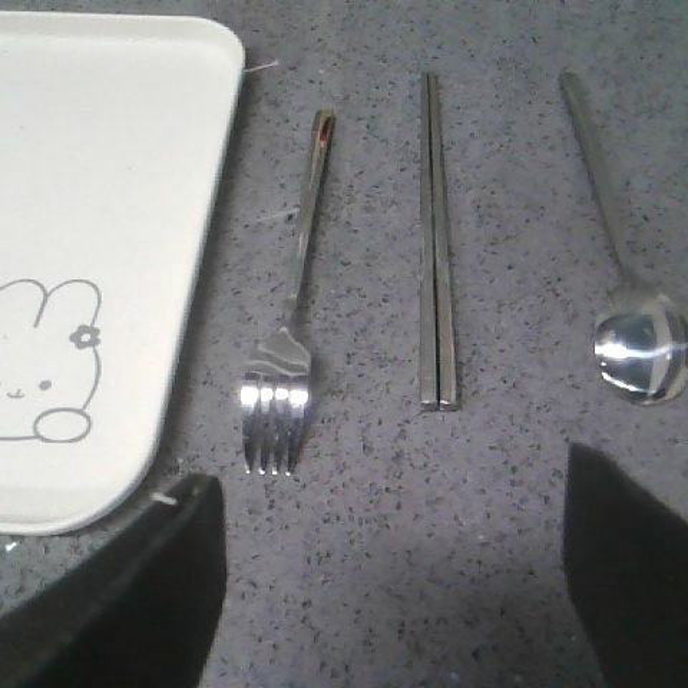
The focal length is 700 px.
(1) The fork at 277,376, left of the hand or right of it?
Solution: Left!
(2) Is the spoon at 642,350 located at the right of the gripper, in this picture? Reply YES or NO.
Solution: YES.
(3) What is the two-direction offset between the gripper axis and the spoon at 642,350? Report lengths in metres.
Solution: To center the spoon at 642,350 on the tool axis, the gripper moves 0.096 m to the right and 0.034 m down.
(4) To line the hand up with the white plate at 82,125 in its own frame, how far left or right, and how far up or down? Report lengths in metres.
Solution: In the gripper's own frame, pointing the fingers straight at the white plate at 82,125 calls for a shift of 0.151 m to the left and 0.042 m up.
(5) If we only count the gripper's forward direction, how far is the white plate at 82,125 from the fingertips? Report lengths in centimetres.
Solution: About 25.5 cm.
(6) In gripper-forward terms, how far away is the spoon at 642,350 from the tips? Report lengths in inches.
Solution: Around 6.2 in to go.
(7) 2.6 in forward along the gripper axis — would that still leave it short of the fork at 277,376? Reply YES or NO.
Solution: YES.
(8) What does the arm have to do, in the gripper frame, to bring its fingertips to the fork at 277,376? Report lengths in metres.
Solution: In the gripper's frame, the offset from the fingertips to the fork at 277,376 is 0.045 m to the left, 0.040 m down and 0.144 m forward.
